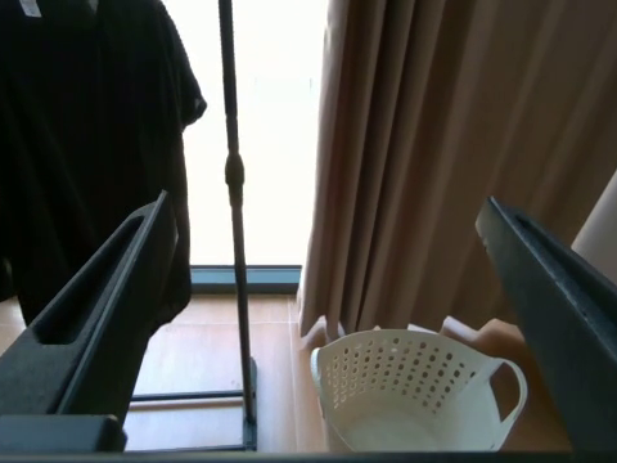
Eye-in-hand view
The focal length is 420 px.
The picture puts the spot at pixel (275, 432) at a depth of 1144 mm.
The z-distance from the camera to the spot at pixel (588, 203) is 1161 mm.
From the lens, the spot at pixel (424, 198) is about 1087 mm away.
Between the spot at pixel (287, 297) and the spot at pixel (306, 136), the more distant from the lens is the spot at pixel (287, 297).
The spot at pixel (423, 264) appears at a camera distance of 1184 mm.
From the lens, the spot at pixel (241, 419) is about 1144 mm away.
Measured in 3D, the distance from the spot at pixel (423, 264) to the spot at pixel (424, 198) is 204 mm.
